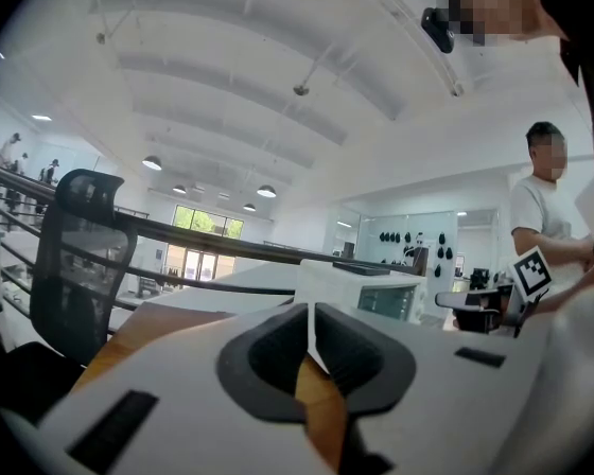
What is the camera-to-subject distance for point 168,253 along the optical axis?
528.4 centimetres

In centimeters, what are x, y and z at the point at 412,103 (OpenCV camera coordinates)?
(194.9, -229.8, 179.8)

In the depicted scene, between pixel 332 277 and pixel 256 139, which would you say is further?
pixel 256 139

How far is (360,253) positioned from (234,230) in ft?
15.189

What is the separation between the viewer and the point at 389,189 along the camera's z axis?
2.240 meters

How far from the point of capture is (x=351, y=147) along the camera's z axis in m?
3.141

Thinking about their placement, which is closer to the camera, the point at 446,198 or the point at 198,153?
the point at 446,198

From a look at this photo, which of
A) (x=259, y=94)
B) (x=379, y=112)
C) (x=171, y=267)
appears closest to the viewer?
(x=379, y=112)

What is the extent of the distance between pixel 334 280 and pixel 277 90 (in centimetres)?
352.7

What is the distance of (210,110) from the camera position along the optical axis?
9.518 feet

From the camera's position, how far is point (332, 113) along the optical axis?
8.770ft

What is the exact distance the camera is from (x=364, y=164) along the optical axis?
8.997 ft

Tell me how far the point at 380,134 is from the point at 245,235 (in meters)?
5.476

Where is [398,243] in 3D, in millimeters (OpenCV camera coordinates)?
(2688, 188, 3793)

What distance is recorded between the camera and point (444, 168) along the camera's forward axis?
1.398 m

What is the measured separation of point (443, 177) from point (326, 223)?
2.786 metres

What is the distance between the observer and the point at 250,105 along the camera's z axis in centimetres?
270.2

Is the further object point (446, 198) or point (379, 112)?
point (446, 198)

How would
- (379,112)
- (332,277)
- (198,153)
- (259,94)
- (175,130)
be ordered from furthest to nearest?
(198,153), (175,130), (259,94), (379,112), (332,277)

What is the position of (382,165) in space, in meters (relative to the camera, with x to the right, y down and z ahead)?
(1.447, -1.216, 2.341)

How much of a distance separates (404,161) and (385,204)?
2.344m

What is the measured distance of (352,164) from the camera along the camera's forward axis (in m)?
3.048

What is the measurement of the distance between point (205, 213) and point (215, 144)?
2.749 m
